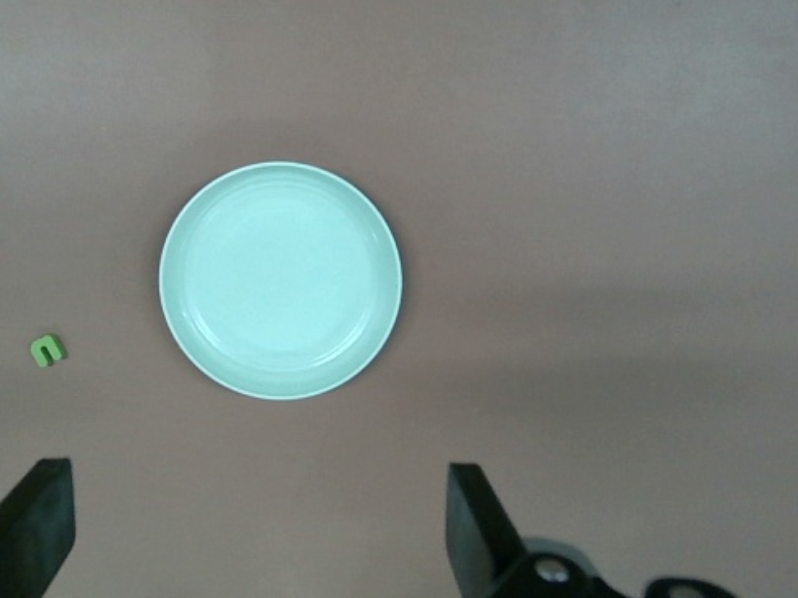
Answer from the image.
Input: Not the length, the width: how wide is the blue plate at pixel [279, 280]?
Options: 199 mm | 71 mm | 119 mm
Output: 199 mm
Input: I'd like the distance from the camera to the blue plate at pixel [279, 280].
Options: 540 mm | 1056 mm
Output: 540 mm
